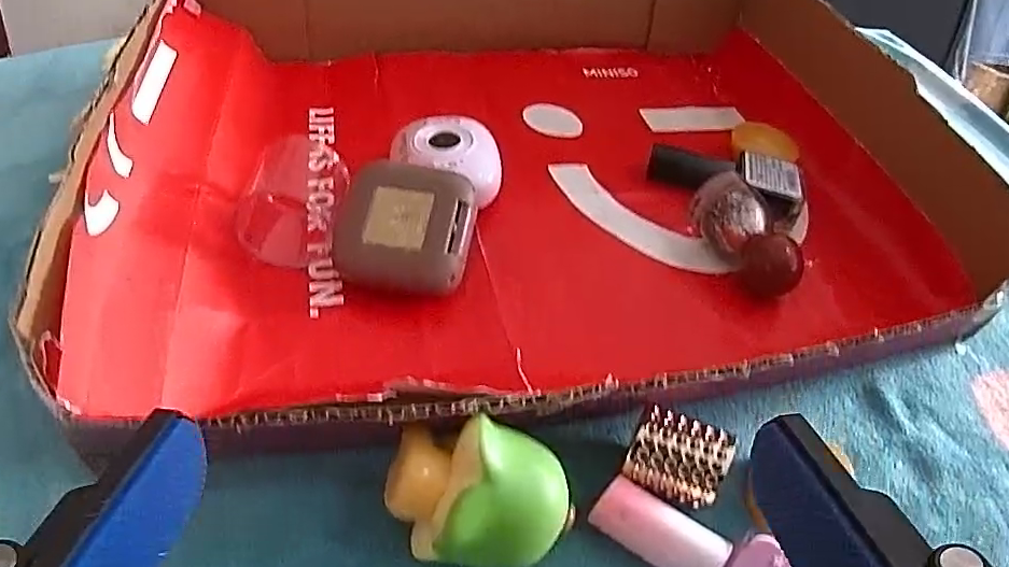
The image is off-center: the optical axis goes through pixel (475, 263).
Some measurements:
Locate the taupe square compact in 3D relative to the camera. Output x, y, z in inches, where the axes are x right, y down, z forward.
(-1.0, -0.1, 9.3)
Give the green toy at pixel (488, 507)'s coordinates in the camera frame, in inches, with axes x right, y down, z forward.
(0.1, 2.7, 6.0)
